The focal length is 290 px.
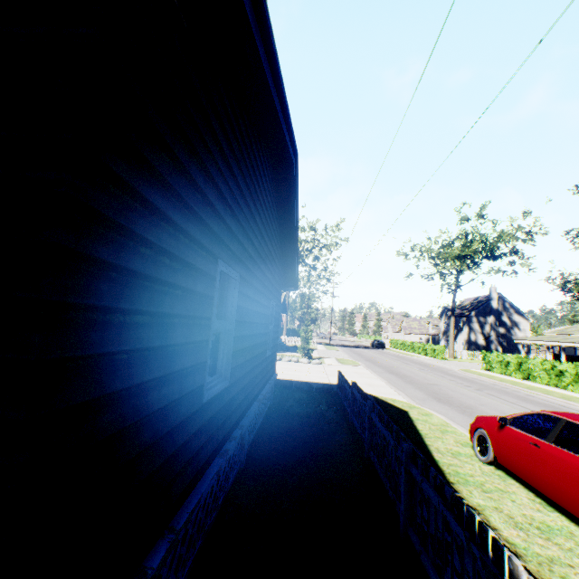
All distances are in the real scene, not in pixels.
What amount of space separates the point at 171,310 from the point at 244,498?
4.11 metres

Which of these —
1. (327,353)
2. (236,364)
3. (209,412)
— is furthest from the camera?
(327,353)

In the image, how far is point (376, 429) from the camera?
6.09m

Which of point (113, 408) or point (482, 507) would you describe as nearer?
point (113, 408)

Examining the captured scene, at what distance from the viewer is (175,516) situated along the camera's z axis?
103 inches

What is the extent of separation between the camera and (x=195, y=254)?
2.67m

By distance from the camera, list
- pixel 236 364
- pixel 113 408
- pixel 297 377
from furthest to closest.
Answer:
1. pixel 297 377
2. pixel 236 364
3. pixel 113 408

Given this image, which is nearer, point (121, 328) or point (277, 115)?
point (121, 328)

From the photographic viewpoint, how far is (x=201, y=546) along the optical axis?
3654 millimetres

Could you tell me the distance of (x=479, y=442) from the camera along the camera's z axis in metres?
6.89

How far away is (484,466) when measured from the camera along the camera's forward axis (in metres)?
6.46

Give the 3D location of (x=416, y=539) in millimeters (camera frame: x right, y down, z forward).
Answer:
(1621, 3190, 3691)

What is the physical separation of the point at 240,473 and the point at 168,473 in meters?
3.68

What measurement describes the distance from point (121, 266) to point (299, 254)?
4256 centimetres

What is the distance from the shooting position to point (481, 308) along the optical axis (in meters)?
49.9

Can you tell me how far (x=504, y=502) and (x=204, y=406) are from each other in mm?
5593

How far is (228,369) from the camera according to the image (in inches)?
162

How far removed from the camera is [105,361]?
156 cm

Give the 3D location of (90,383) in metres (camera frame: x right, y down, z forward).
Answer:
(-1.00, 0.47, 1.46)

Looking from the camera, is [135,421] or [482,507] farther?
[482,507]

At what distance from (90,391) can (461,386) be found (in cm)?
2069

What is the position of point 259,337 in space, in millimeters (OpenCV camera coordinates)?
(-694, 1108, 6625)

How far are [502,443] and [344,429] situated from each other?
384cm
